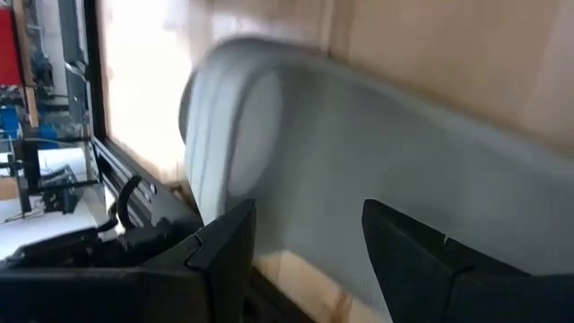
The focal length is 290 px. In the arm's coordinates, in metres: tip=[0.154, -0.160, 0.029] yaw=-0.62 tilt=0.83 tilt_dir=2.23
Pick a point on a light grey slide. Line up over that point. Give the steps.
Light grey slide: pixel (311, 140)
Going straight down, the gripper lands at: (374, 195)
Error right in the image ~ -0.034 m
Error up in the image ~ 0.025 m
Image right, in the arm's axes = (cos(yaw), sin(yaw)) = (cos(-0.62), sin(-0.62)) = (0.814, -0.581)
Image up, in the arm's axes = (-sin(yaw), cos(yaw)) = (0.581, 0.814)
Move = error right * image right + error up * image up = -0.034 * (0.814, -0.581) + 0.025 * (0.581, 0.814) = (-0.013, 0.040) m
New position = tip + move = (0.154, -0.160) + (-0.013, 0.040) = (0.141, -0.120) m
Distance to move = sqrt((-0.013)**2 + 0.040**2) = 0.042 m
Lined up before moving (within 0.02 m)? 0.042 >= 0.02, so no
